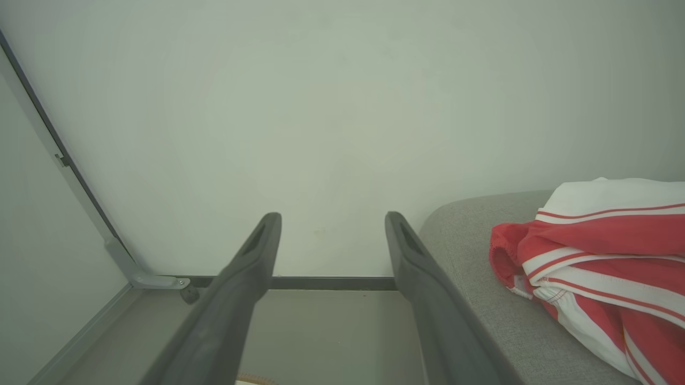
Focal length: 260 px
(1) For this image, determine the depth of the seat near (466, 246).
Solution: 0.388 m
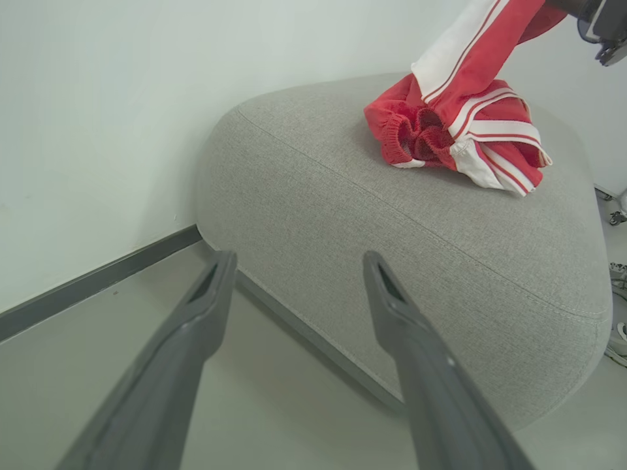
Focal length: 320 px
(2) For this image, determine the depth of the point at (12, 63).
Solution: 0.275 m
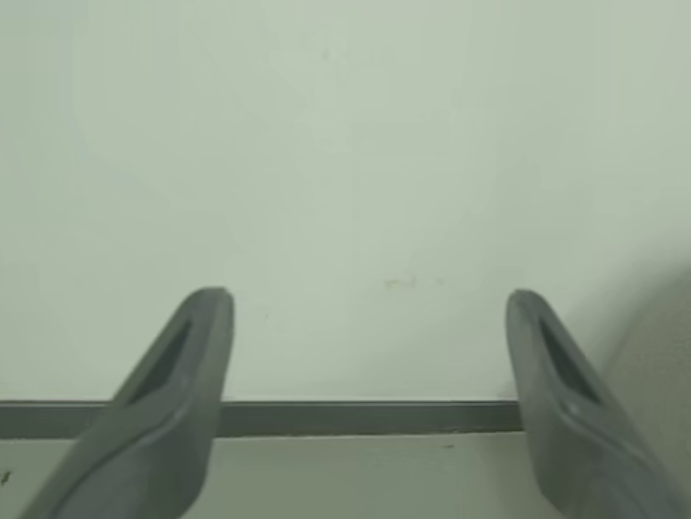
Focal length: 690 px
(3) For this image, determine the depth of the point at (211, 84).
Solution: 0.536 m
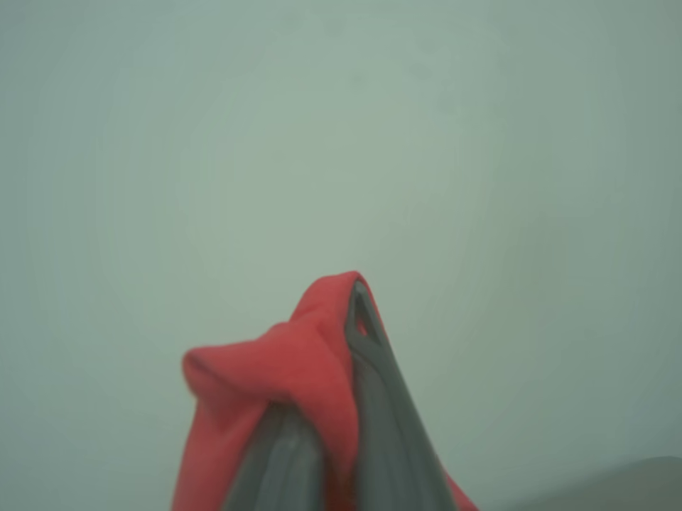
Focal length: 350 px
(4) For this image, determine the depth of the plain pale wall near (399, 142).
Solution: 0.573 m
